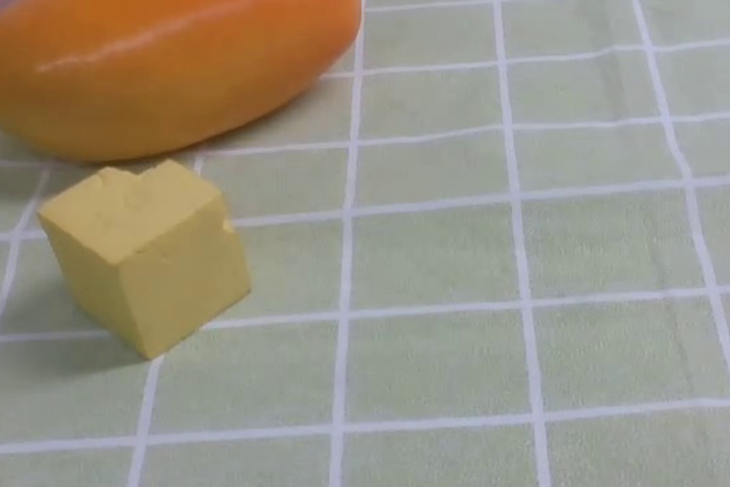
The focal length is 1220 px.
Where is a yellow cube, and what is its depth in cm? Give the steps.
Pixel: (148, 250)
Endpoints: (103, 169), (196, 329)
Span in pixels = √((196 - 103)² + (329 - 169)²) = 185 px
Actual span ≈ 4.9 cm
Distance = focal length · actual span / span in pixels = 1220 · 4.9 / 185 = 32.3 cm
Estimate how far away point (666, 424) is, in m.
0.289
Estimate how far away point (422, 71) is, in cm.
40.7
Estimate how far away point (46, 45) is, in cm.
36.1
